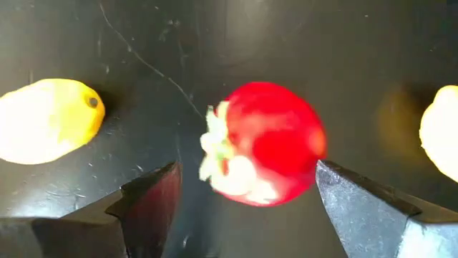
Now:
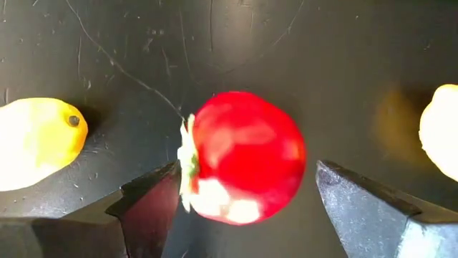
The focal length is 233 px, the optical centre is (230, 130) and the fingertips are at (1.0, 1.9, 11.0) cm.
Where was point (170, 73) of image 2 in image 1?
[184, 62]
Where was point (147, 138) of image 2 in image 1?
[158, 124]
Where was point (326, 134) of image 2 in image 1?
[331, 129]
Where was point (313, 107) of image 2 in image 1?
[320, 103]
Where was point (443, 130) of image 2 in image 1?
[442, 130]
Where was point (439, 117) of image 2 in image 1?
[440, 118]
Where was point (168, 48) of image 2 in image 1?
[183, 38]
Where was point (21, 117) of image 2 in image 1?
[45, 96]
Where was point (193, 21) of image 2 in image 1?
[208, 14]
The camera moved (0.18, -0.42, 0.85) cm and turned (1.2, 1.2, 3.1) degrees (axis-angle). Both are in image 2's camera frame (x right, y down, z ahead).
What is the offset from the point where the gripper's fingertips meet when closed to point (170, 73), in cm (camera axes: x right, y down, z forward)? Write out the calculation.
Match in image 1: (184, 62)
Lens distortion: small
With the camera's turn undone = (184, 62) rotated by (-1.2, -1.2, -3.1) degrees = (176, 70)
Parallax in x = 176 − 170 = 6 px, too small to triangulate
Depth by eye ≈ 15.4 cm
Right of the camera = (x − centre x) × depth / focal length = (170 − 230) × 15.4 / 233 = -4.0 cm
Down from the camera = (y − centre y) × depth / focal length = (73 − 130) × 15.4 / 233 = -3.8 cm
From the fingertips = (right, down, depth) − fingertips = (-4.0, -3.8, 15.4) − (1.0, 1.9, 11.0) = (-5.0, -5.7, 4.4) cm
Is that point where the fingertips would close? no
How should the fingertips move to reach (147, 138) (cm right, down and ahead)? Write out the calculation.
Match in image 1: (158, 124)
Lens distortion: small
With the camera's turn undone = (158, 124) rotated by (-1.2, -1.2, -3.1) degrees = (153, 133)
Parallax in x = 153 − 147 = 6 px, too small to triangulate
Depth by eye ≈ 16.2 cm
Right of the camera = (x − centre x) × depth / focal length = (147 − 230) × 16.2 / 233 = -5.8 cm
Down from the camera = (y − centre y) × depth / focal length = (138 − 130) × 16.2 / 233 = 0.6 cm
From the fingertips = (right, down, depth) − fingertips = (-5.8, 0.6, 16.2) − (1.0, 1.9, 11.0) = (-6.8, -1.3, 5.2) cm
Is that point where the fingertips would close? no
